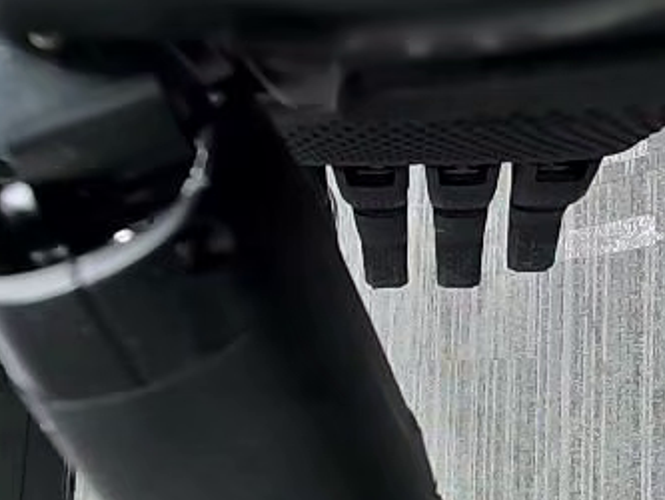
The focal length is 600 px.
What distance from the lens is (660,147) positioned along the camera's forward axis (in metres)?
0.716

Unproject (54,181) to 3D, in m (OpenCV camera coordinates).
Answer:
(-0.023, -0.005, 0.055)

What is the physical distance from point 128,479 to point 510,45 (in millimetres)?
48

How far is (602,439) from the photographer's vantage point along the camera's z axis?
69.3cm

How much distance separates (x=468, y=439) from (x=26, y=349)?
2.976 feet

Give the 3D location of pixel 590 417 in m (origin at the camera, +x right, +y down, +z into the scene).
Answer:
(0.329, 0.213, 0.714)

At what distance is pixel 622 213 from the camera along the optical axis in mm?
740

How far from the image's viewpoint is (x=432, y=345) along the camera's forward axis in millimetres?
988

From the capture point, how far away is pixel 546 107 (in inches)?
2.34

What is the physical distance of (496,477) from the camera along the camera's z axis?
2.684 ft

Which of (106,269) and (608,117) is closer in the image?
(106,269)

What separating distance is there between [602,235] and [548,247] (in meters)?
0.669

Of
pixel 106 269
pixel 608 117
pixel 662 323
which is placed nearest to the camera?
pixel 106 269

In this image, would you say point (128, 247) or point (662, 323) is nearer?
point (128, 247)

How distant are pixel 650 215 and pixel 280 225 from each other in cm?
76.8

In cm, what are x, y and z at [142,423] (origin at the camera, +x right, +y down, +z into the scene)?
(-1.5, 1.4, 4.8)

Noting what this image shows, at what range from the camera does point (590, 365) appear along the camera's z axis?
73.1 cm

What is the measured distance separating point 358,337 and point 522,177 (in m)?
0.083

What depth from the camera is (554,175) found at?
119 mm

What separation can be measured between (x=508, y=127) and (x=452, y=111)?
0.025 meters

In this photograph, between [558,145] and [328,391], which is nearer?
[328,391]

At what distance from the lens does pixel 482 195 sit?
0.137m

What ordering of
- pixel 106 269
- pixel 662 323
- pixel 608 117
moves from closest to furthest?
pixel 106 269
pixel 608 117
pixel 662 323
